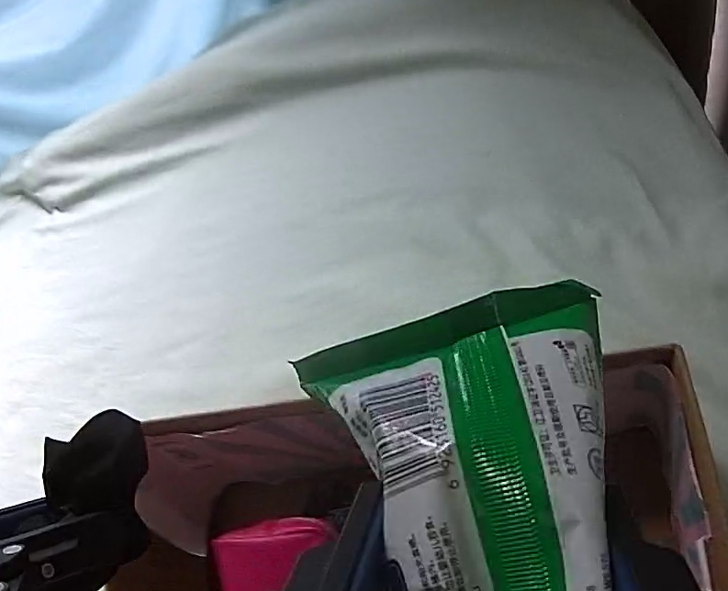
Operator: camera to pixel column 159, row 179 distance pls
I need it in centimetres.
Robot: 50.5 cm
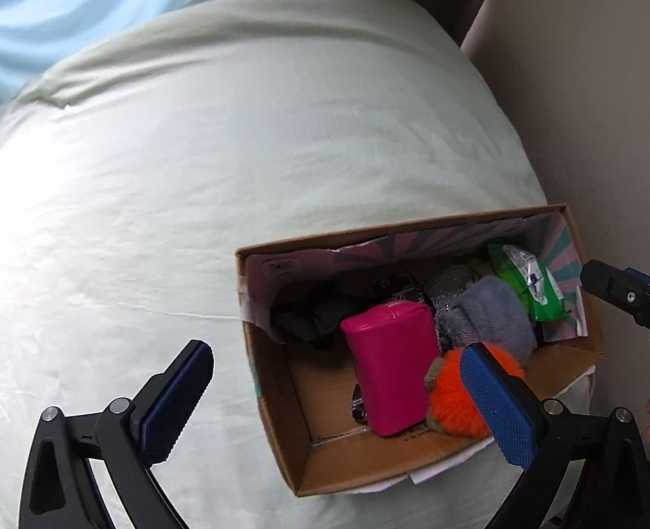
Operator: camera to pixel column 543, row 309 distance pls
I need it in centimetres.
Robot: 21.2 cm
